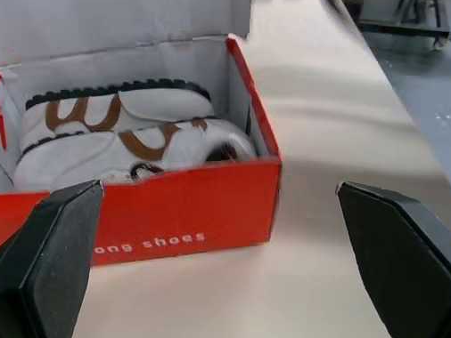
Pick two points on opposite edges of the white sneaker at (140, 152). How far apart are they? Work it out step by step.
Physical span: about 16.3 cm
Edge pixels: (16, 169), (249, 139)
Apparent span = sqrt((249 - 16)^2 + (169 - 139)^2) = 235 px
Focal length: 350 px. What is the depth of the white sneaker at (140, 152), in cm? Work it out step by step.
Depth = focal length * physical span / apparent span = 350 * 16.3 / 235 = 24.3 cm
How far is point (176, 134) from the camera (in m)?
0.25
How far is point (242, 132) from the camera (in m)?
0.25
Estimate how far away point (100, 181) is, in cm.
10.4
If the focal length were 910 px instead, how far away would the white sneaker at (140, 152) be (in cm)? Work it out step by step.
Depth = focal length * physical span / apparent span = 910 * 16.3 / 235 = 63.1 cm
